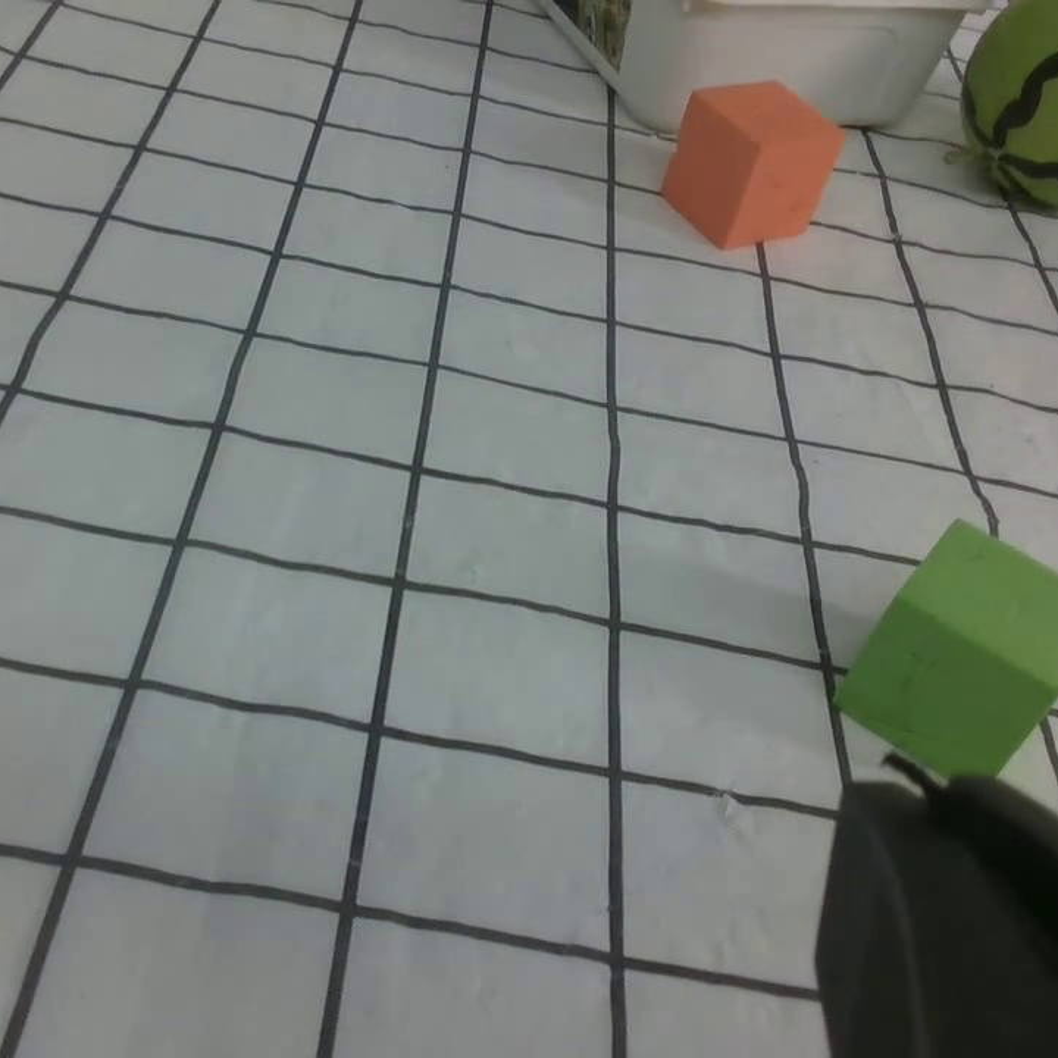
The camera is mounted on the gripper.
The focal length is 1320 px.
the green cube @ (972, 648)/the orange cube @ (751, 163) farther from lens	the orange cube
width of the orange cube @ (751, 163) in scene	0.047 m
